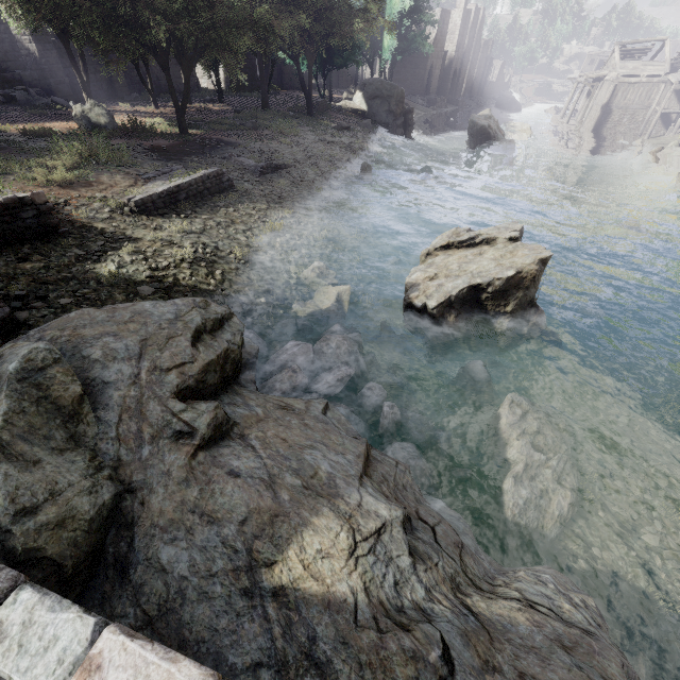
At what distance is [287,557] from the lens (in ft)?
9.14

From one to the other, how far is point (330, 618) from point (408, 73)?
211ft

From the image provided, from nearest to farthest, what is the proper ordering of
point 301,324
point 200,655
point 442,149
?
point 200,655 < point 301,324 < point 442,149

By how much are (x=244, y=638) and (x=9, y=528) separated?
1.83 meters

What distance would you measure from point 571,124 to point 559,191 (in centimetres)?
3484

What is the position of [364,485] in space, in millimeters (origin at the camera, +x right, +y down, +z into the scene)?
(267, 1552, 3639)

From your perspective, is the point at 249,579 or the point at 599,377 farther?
the point at 599,377

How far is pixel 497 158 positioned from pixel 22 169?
2795 centimetres

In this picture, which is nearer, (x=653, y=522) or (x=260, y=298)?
(x=653, y=522)

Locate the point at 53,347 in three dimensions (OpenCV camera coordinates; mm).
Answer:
(-3084, 86, 3662)

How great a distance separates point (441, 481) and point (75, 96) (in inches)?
1285

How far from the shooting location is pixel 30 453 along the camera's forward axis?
9.53 feet

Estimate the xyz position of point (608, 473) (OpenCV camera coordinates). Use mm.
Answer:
(4811, 2391, 6098)

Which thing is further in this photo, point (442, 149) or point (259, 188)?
point (442, 149)

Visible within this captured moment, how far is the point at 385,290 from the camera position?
10.1 metres

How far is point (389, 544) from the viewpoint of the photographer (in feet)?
10.0

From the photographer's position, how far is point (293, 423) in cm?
445

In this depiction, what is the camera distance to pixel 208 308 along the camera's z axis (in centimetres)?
561

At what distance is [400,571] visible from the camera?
296 cm

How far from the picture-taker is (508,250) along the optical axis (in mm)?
7840

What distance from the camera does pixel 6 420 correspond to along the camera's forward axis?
295cm

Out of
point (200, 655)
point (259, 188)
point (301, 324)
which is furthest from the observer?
point (259, 188)

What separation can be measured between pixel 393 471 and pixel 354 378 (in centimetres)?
269
